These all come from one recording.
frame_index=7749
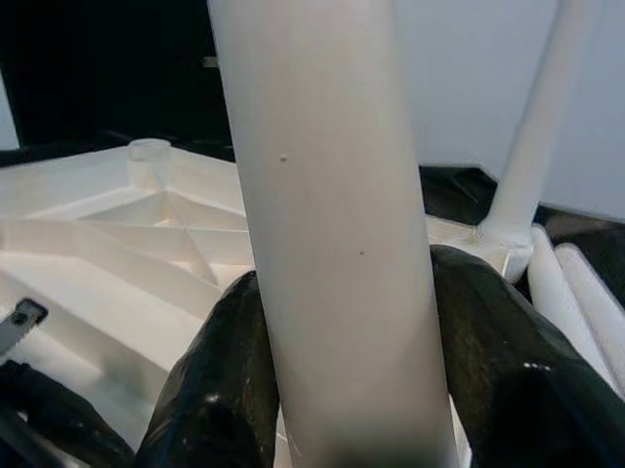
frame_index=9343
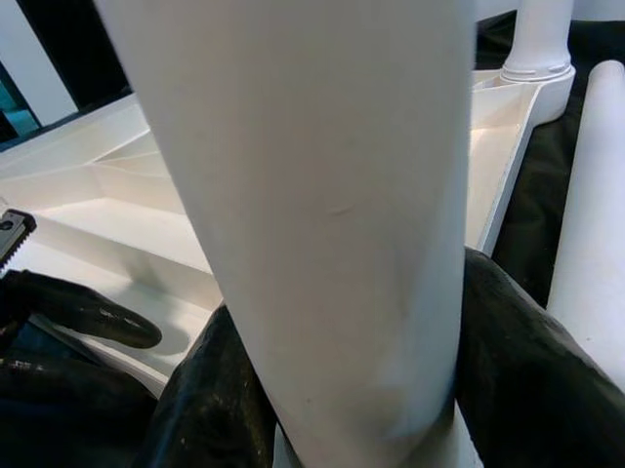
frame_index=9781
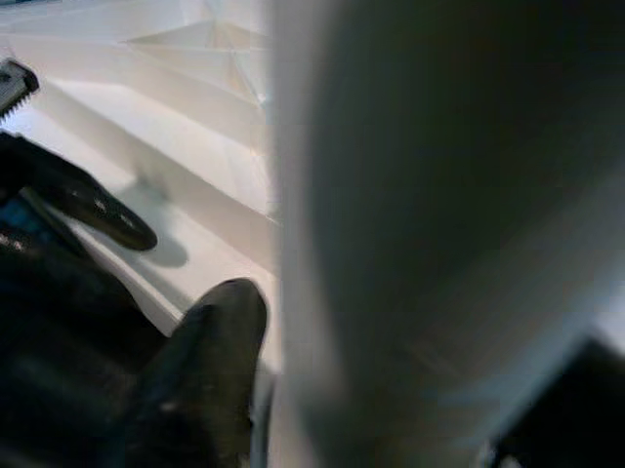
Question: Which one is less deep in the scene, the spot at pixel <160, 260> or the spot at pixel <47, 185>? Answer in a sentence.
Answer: The spot at pixel <47, 185> is in front.

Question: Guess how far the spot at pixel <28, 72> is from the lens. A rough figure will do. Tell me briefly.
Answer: 18cm, roughly.

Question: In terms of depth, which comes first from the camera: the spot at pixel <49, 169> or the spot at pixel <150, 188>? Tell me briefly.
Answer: Closer: the spot at pixel <49, 169>

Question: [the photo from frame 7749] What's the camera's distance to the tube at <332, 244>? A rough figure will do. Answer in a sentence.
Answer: Its depth is about 7cm.

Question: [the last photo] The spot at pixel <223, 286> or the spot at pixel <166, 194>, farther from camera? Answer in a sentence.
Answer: The more distant is the spot at pixel <166, 194>.

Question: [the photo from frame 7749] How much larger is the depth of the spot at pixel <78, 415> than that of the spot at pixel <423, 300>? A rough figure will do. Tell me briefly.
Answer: Something like 9cm.

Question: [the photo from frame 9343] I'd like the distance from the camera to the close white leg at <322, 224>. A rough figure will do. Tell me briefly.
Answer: Roughly 5cm.

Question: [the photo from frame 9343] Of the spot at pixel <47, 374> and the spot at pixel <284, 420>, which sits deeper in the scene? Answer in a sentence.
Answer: The spot at pixel <47, 374> is further.

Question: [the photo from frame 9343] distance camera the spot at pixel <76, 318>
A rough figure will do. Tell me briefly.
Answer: 20cm from the camera.

